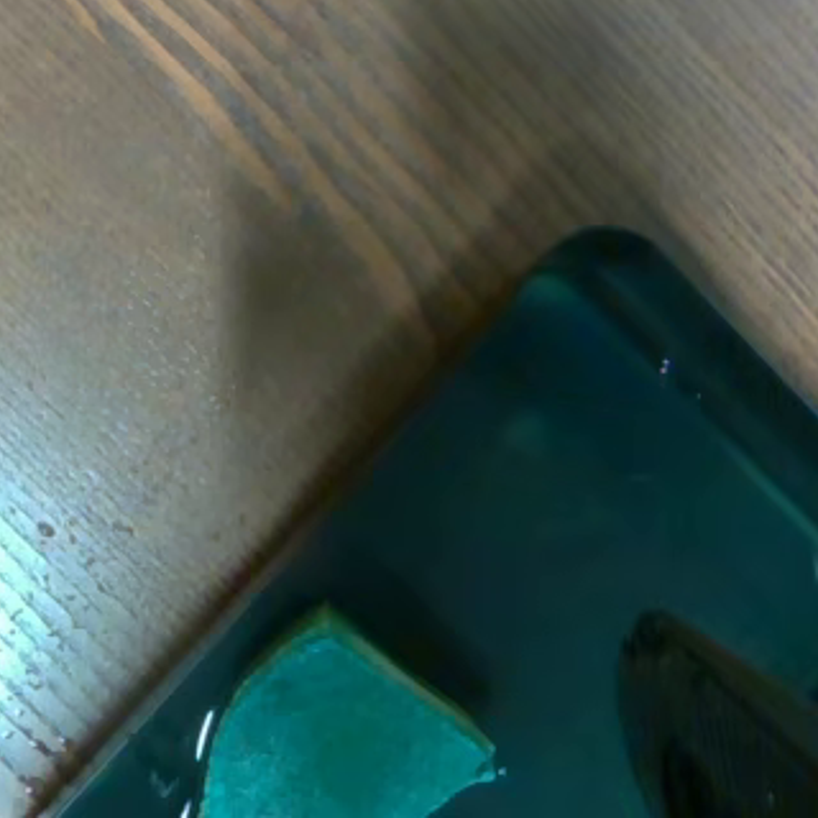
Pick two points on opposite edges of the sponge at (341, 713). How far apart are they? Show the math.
True size ≈ 6.5 cm
Edges: (226, 713), (458, 713)
Size in the image = 458 - 226 = 232 px
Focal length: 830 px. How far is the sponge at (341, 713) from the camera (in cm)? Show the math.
Distance from the camera = focal length · true size / size in the image = 830 · 6.5 / 232 = 23.3 cm
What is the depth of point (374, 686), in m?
0.226
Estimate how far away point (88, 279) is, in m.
0.246
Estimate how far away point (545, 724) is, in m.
0.264
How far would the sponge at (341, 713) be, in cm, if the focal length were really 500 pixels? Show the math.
Distance from the camera = focal length · true size / size in the image = 500 · 6.5 / 232 = 14.0 cm
